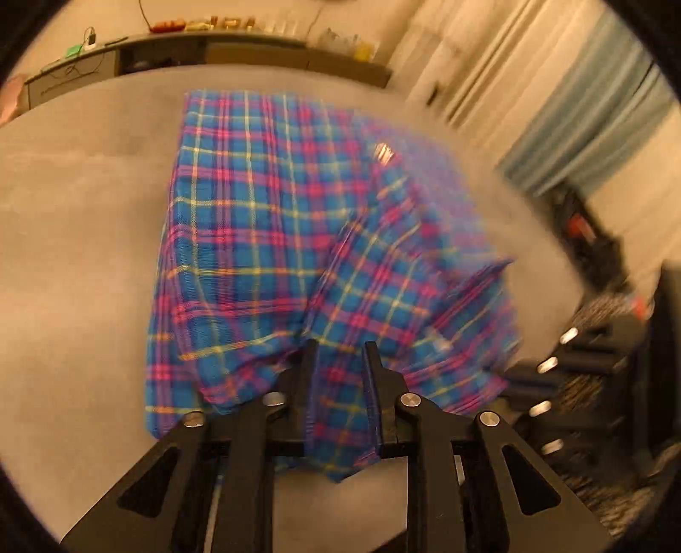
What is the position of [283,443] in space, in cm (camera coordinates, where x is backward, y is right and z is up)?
(-5.8, -1.3, -4.1)

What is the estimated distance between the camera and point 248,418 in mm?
62

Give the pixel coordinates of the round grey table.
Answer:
[77, 238]

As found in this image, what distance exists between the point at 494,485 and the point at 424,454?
1.9 centimetres

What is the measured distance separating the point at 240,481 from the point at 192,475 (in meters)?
0.01

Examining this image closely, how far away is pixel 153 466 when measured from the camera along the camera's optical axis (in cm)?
4.1

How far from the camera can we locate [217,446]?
0.182 ft

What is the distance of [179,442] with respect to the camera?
0.05 m

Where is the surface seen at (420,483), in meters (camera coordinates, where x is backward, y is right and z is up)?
(-0.042, 0.018, -0.042)

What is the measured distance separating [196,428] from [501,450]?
0.260 feet

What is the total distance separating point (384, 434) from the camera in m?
0.06

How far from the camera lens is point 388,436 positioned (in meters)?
0.06

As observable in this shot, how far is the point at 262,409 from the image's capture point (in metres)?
0.07

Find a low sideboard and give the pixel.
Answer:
(204,47)

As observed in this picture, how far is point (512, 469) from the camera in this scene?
4.4 centimetres
